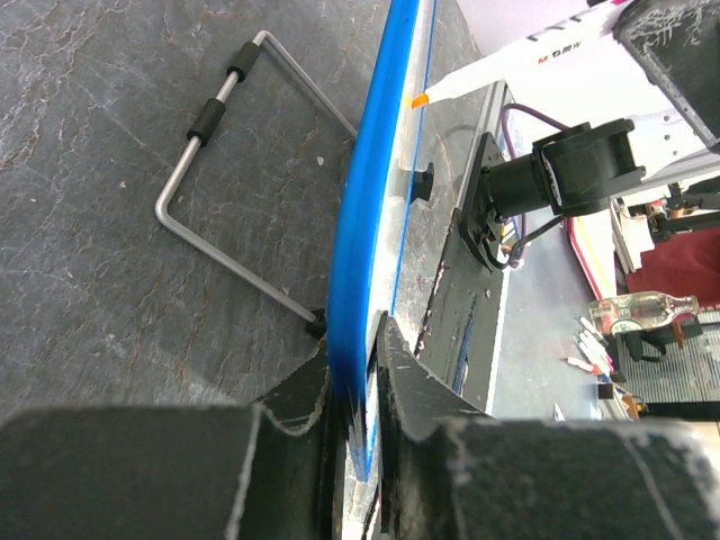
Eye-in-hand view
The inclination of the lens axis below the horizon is 37°.
